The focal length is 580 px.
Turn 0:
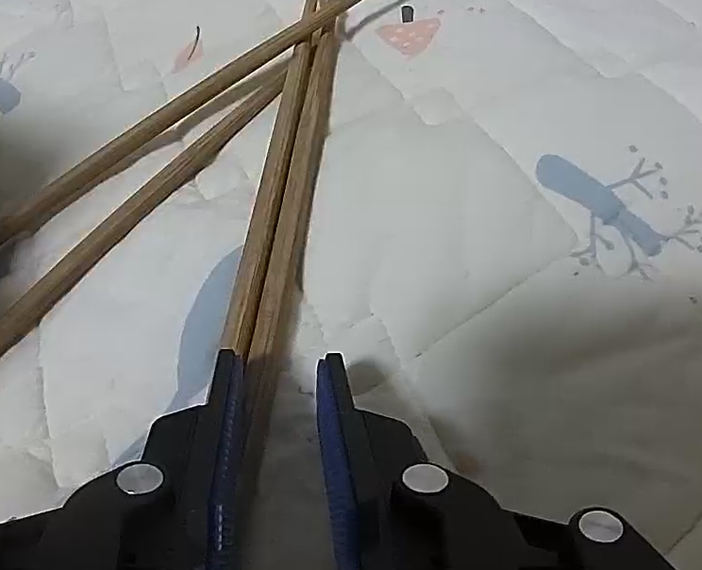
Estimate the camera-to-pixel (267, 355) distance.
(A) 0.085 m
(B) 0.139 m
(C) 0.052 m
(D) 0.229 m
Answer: B
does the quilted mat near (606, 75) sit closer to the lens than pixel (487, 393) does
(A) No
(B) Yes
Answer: A
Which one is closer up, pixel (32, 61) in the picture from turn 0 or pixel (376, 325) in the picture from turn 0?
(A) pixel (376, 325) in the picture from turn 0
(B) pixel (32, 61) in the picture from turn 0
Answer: A
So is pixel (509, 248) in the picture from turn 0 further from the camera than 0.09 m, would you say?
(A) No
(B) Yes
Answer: B
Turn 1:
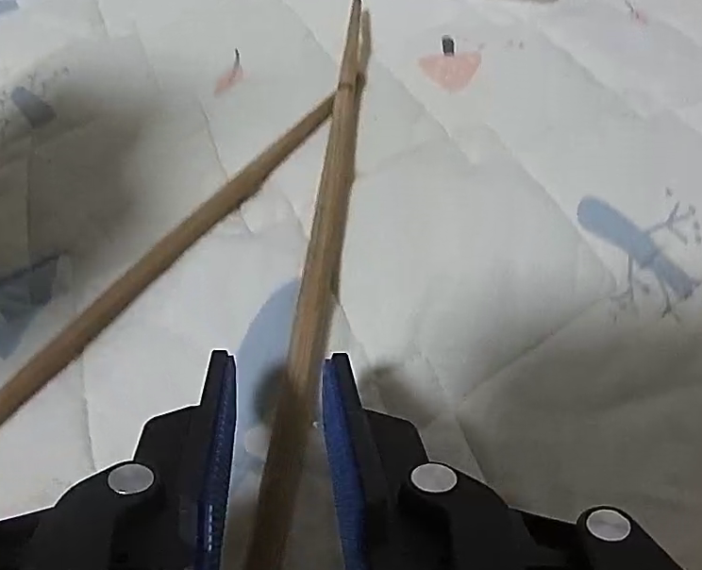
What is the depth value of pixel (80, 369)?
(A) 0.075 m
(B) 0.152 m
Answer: B
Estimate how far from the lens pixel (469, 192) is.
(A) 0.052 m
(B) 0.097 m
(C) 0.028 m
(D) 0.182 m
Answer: D
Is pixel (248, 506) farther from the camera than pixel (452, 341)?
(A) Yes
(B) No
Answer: B
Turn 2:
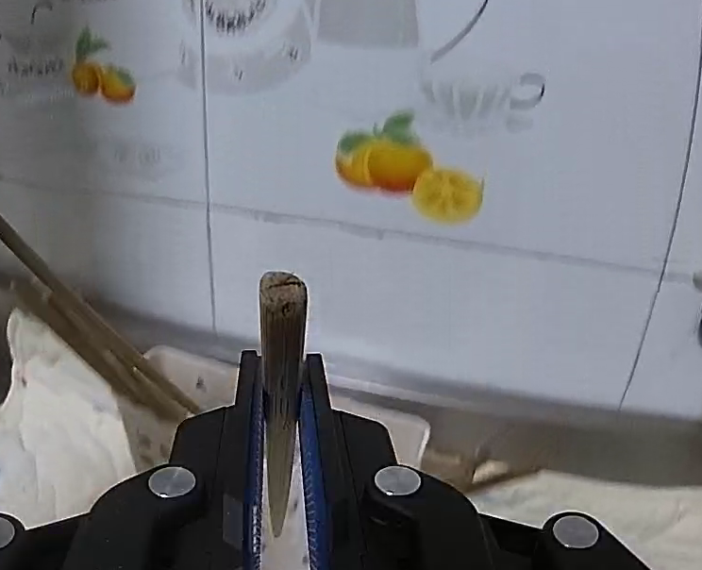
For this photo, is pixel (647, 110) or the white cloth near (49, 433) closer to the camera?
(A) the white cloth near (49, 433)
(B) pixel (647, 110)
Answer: B
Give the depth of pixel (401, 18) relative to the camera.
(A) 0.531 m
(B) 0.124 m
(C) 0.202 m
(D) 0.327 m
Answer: D
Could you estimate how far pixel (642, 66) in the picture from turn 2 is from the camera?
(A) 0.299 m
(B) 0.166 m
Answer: A
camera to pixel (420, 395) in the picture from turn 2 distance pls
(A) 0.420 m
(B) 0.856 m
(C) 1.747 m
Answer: A
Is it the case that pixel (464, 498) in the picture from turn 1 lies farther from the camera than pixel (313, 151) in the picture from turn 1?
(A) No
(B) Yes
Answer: A
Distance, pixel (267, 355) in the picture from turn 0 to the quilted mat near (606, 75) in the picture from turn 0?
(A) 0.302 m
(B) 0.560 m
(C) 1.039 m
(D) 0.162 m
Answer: D
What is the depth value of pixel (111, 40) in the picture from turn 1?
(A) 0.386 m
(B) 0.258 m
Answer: B
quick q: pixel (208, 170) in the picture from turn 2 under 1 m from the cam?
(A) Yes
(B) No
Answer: A
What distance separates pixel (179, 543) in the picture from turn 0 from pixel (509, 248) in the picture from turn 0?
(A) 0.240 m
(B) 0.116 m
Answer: B
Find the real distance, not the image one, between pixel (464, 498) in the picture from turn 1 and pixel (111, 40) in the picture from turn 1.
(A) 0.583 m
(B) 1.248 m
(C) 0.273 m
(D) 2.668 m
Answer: C
